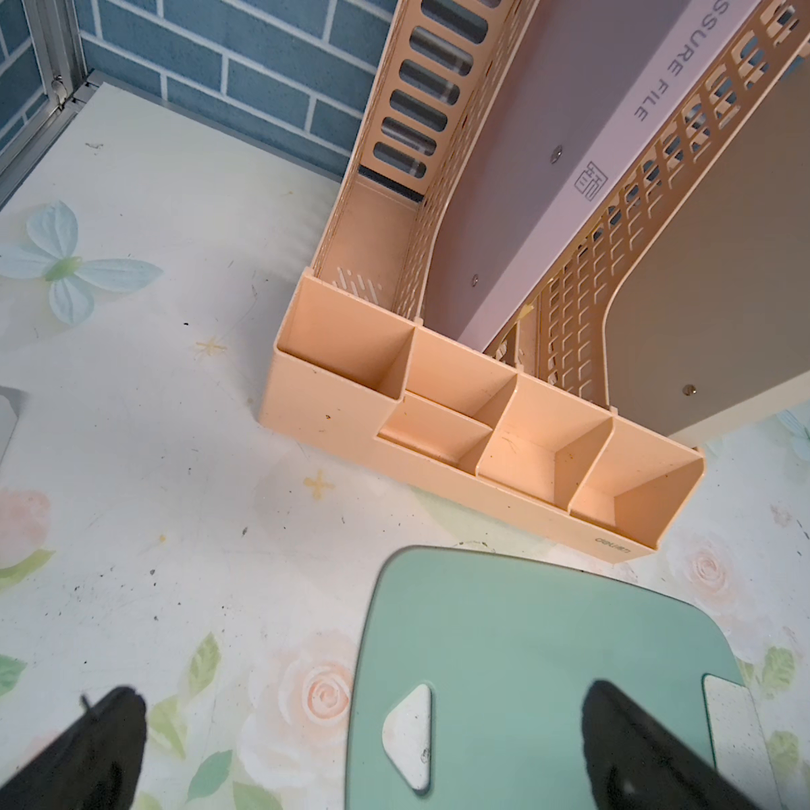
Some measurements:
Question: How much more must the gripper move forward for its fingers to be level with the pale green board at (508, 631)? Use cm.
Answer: 17.8 centimetres or so.

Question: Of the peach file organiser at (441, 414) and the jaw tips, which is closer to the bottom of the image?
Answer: The jaw tips are closer to the bottom edge than the peach file organiser at (441, 414).

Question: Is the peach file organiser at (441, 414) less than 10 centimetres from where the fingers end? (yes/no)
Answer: No

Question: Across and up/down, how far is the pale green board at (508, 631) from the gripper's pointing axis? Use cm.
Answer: The sideways and vertical offset from the gripper's axis to the pale green board at (508, 631) is 11.0 centimetres right and 18.9 centimetres down.

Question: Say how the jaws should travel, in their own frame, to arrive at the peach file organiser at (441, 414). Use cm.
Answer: Move 5.7 centimetres right, 4.8 centimetres down and 23.4 centimetres forward.

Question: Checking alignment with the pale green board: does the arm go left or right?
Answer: Right.

